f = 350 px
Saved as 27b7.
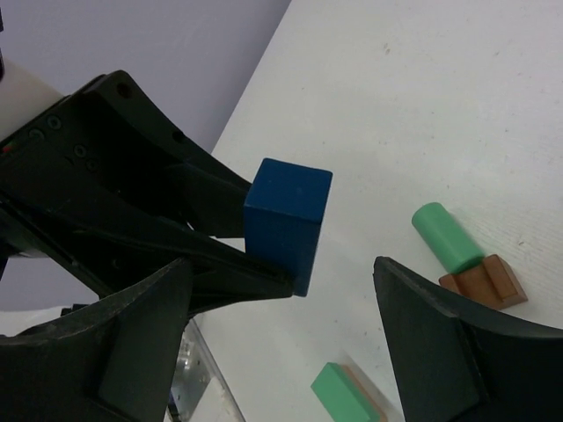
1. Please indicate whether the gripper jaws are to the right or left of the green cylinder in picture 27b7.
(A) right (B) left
B
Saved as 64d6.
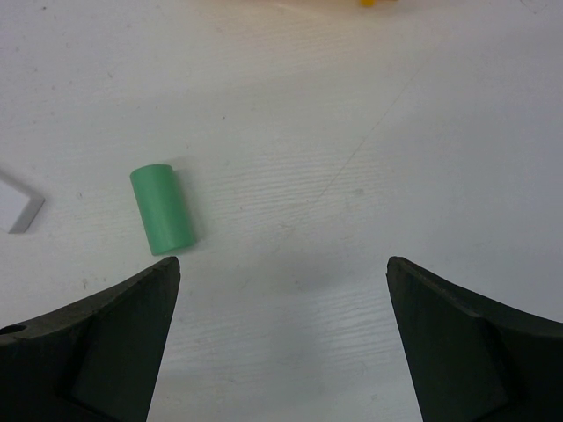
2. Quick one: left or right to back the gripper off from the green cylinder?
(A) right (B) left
A
